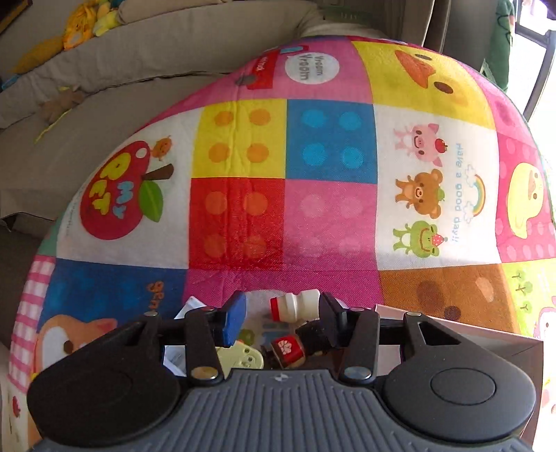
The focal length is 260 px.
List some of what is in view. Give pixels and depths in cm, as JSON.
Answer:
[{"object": "red cap", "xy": [275, 309], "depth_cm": 21.6}, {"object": "red-and-brown block", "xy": [288, 349], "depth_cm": 19.1}]

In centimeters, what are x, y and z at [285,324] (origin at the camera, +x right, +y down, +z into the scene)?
(0.4, 8.0, 22.2)

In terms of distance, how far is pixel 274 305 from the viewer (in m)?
0.22

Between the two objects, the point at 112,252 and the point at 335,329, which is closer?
the point at 335,329

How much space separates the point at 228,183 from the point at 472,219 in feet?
1.01

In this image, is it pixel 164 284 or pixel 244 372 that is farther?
pixel 164 284

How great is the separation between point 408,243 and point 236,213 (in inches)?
7.63

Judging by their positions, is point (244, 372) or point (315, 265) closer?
point (244, 372)

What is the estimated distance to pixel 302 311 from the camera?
210mm

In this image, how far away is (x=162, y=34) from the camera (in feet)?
2.22

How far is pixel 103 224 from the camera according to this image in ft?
0.83

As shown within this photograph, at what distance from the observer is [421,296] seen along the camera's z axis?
24.3cm

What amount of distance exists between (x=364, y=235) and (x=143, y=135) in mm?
299

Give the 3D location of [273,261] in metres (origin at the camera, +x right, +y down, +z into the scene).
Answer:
(-0.008, 0.028, 0.264)

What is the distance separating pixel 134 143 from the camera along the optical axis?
0.28 metres

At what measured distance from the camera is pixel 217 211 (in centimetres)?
25.9

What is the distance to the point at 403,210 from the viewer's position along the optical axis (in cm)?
26.8

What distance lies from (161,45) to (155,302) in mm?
973
